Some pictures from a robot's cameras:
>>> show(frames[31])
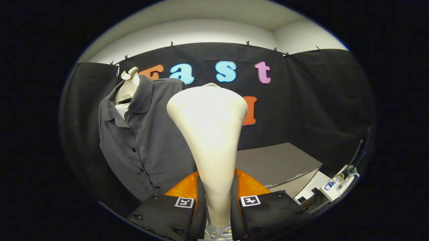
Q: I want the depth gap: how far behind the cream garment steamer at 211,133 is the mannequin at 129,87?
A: 6.2 inches
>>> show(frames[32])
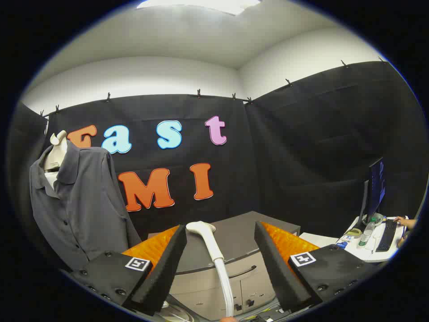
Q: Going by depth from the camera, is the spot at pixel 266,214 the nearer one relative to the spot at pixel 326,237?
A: No
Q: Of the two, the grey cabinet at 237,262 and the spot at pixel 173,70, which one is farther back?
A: The spot at pixel 173,70
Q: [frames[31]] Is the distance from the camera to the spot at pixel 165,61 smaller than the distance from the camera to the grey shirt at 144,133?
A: No
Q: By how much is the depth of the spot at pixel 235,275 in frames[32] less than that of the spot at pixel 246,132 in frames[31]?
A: 32.9 inches
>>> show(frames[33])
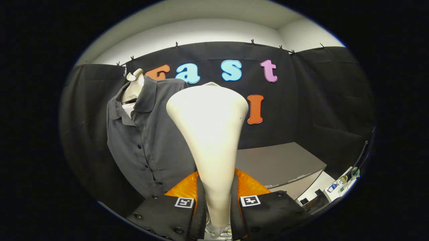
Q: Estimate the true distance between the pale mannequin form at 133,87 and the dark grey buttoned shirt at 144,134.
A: 8.2 inches
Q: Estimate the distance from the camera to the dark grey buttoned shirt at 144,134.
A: 12.6 inches
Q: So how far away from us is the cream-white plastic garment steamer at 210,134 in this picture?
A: 4.4 inches
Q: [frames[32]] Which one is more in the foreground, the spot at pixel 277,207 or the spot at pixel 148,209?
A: The spot at pixel 148,209
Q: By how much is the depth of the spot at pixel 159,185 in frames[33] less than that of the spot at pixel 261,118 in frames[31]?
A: 30.3 inches
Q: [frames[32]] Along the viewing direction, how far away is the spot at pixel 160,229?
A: 36.0 inches
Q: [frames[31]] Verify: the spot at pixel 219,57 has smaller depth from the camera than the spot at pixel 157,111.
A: No
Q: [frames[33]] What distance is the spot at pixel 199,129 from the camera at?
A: 4.4 inches
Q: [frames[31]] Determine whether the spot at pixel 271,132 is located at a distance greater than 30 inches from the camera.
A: Yes
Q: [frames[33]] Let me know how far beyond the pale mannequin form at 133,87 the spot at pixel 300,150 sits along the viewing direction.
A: 7.1 inches
